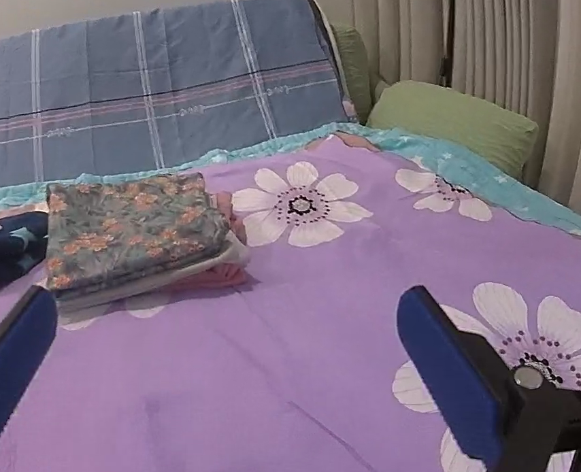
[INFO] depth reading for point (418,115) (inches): 41
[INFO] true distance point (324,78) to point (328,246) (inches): 30
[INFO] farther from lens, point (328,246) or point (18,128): point (18,128)
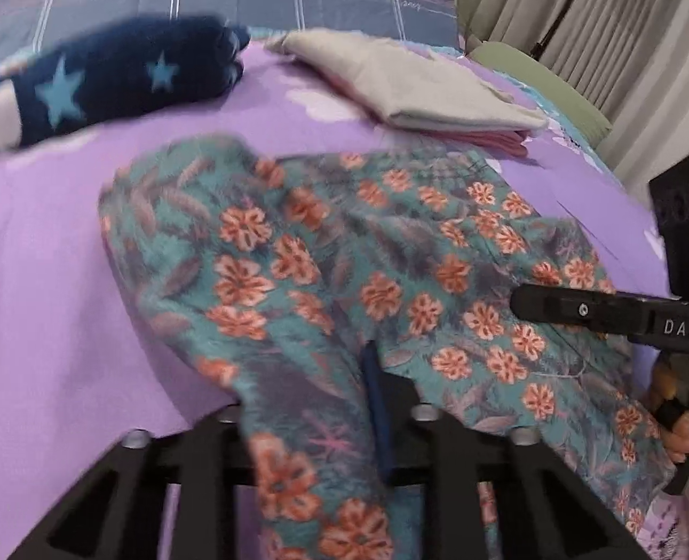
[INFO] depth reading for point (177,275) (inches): 4
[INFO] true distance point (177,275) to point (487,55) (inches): 47
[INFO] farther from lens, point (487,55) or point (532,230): point (487,55)
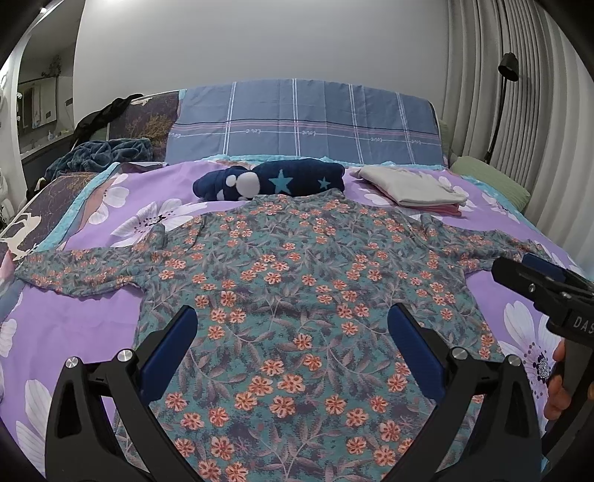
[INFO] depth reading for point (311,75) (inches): 42
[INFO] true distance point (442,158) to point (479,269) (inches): 42
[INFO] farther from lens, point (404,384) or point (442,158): point (442,158)
